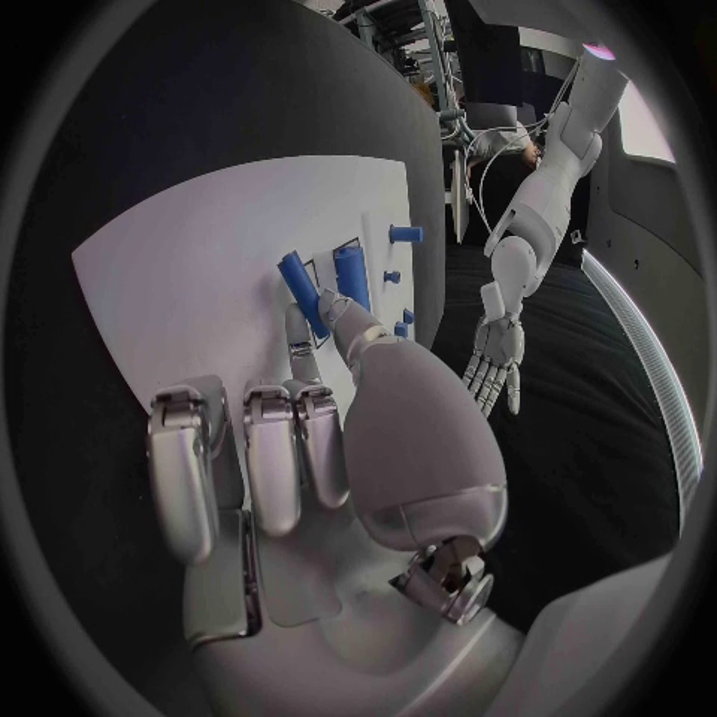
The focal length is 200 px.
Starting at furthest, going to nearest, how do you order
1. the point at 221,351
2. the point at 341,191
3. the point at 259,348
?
the point at 341,191
the point at 259,348
the point at 221,351

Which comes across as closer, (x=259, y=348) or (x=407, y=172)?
(x=259, y=348)

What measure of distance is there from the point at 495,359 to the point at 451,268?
6.396 ft

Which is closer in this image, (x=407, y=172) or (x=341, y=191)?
(x=341, y=191)

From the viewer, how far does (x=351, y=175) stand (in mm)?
176

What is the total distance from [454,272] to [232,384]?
218.8 centimetres

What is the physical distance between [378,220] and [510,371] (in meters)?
0.297

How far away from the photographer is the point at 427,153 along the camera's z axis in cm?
37.6

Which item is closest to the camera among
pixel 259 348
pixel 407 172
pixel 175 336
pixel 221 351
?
pixel 175 336

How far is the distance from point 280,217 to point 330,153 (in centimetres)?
8.4

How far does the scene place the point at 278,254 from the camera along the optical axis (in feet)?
0.424

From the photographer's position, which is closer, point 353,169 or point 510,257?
point 353,169

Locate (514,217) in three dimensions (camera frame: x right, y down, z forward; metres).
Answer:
(0.285, -0.200, 0.254)

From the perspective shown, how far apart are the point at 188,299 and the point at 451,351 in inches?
51.55

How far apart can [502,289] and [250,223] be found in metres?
0.346

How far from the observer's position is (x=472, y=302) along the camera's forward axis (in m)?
1.485

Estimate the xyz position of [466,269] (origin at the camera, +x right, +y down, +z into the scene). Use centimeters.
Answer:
(121.0, -75.6, 186.4)

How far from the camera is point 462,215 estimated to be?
134.1cm

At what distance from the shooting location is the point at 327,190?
6.09 inches

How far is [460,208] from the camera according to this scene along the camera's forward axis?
128.1cm

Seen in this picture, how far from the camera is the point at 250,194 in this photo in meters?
0.103

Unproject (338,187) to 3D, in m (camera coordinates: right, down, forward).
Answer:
(-0.014, -0.130, 0.164)

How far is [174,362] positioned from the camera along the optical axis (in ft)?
0.270
